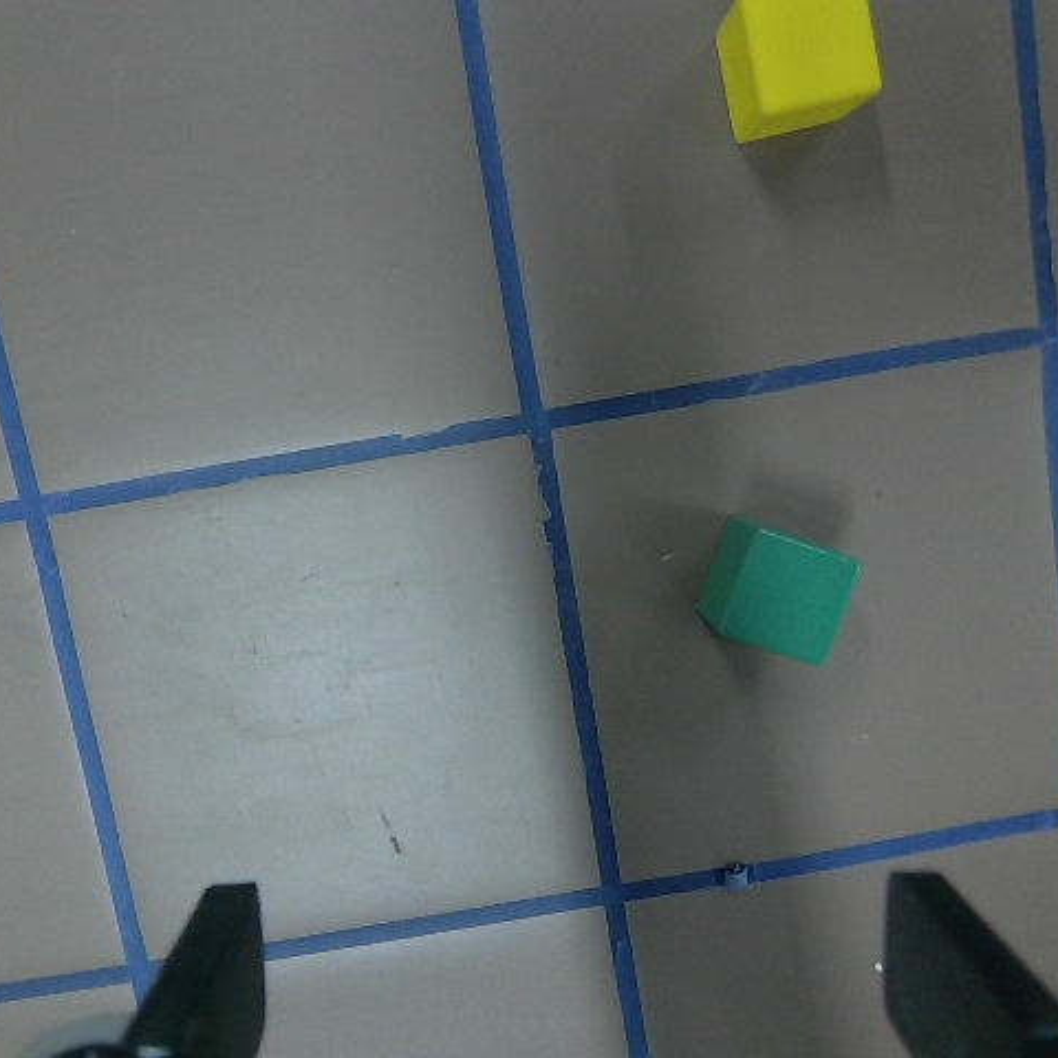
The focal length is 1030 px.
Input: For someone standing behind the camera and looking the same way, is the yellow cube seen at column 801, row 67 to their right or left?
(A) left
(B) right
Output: B
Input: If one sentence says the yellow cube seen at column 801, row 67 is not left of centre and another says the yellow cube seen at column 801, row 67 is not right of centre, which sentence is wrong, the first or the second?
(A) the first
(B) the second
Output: B
